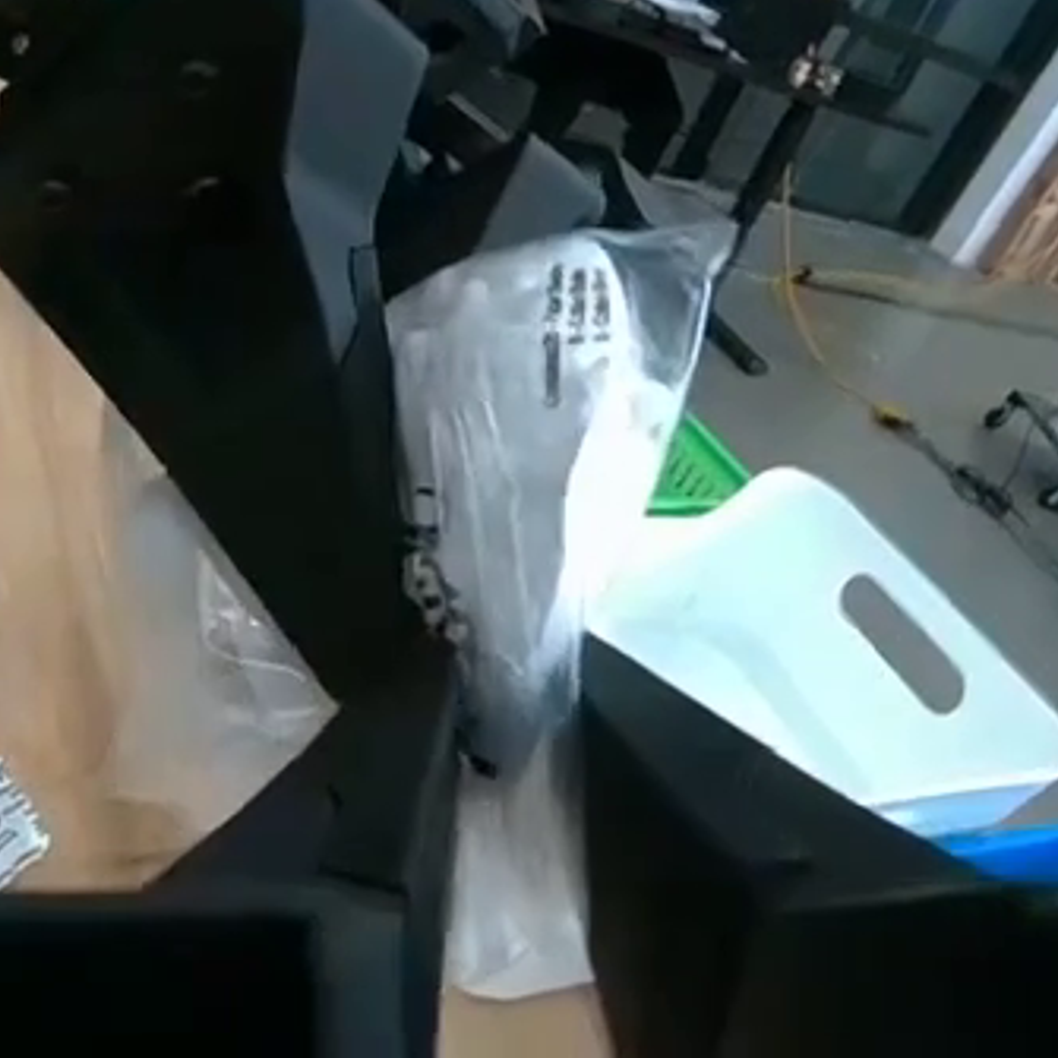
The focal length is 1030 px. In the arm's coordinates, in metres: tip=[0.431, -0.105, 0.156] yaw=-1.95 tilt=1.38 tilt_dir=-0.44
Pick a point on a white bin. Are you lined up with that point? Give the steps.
White bin: at (721, 611)
Going straight down, the gripper lands at: (515, 661)
Offset right in the image ≈ 0.157 m
Offset up in the image ≈ 0.230 m
Image right, in the arm's axes = (cos(yaw), sin(yaw)) = (cos(-1.95), sin(-1.95)) = (-0.370, -0.929)
Image up, in the arm's axes = (-sin(yaw), cos(yaw)) = (0.929, -0.370)
Move = offset right × image right + offset up × image up = 0.157 × (-0.370, -0.929) + 0.230 × (0.929, -0.370) = (0.156, -0.231) m
Target = tip + move = (0.431, -0.105) + (0.156, -0.231) = (0.587, -0.336) m
Length of the move = √(0.156² + (-0.231)²) = 0.279 m
Lined up (within 0.02 m)? 0.279 ≥ 0.02, so no
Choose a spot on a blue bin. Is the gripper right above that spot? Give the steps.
Blue bin: at (1031, 854)
Going straight down, the gripper lands at: (515, 661)
Offset right in the image ≈ 0.208 m
Offset up in the image ≈ 0.109 m (as if seen from straight overhead; perspective puts the point's pixel below the landing spot)
Image right, in the arm's axes = (cos(yaw), sin(yaw)) = (cos(-1.95), sin(-1.95)) = (-0.370, -0.929)
Image up, in the arm's axes = (-sin(yaw), cos(yaw)) = (0.929, -0.370)
Move = offset right × image right + offset up × image up = 0.208 × (-0.370, -0.929) + 0.109 × (0.929, -0.370) = (0.024, -0.234) m
Target = tip + move = (0.431, -0.105) + (0.024, -0.234) = (0.455, -0.339) m
Length of the move = √(0.024² + (-0.234)²) = 0.235 m
Lined up (within 0.02 m)? 0.235 ≥ 0.02, so no
